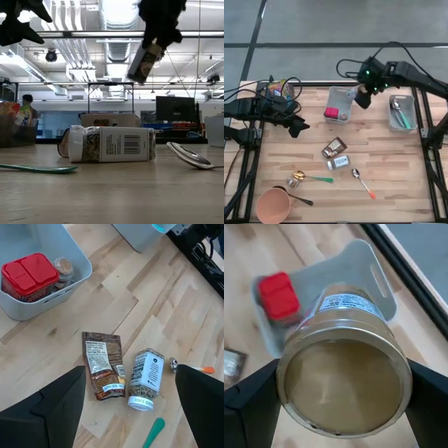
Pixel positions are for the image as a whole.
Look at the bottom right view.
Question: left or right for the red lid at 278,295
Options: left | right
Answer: left

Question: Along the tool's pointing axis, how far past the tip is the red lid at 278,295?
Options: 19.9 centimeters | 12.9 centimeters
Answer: 19.9 centimeters

